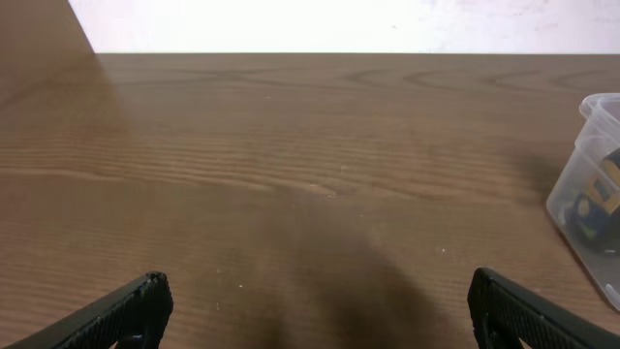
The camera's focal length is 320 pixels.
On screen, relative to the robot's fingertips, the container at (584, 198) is higher.
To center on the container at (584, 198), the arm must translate right.
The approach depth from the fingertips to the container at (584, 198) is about 0.126 metres.
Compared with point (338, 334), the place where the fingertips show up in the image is higher.
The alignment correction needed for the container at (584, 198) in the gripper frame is 0.199 metres right and 0.042 metres down.
